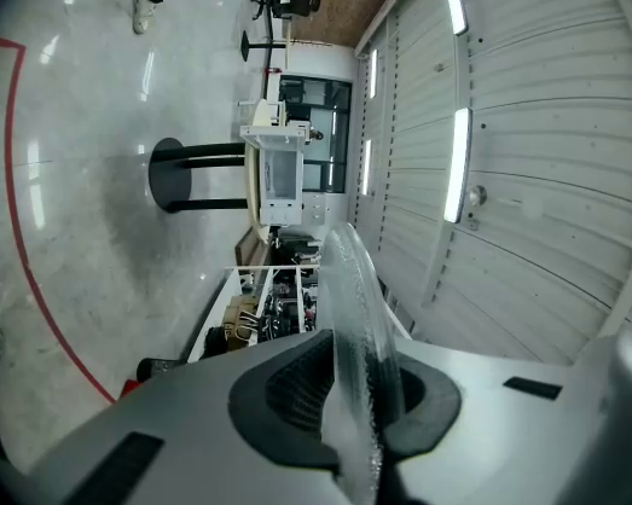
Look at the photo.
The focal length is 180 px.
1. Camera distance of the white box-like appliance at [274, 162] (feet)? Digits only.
3.4
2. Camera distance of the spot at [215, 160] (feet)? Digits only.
4.7
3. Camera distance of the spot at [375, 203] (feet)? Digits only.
13.7
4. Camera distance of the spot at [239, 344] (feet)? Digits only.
5.7
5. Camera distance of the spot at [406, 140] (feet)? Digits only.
9.4
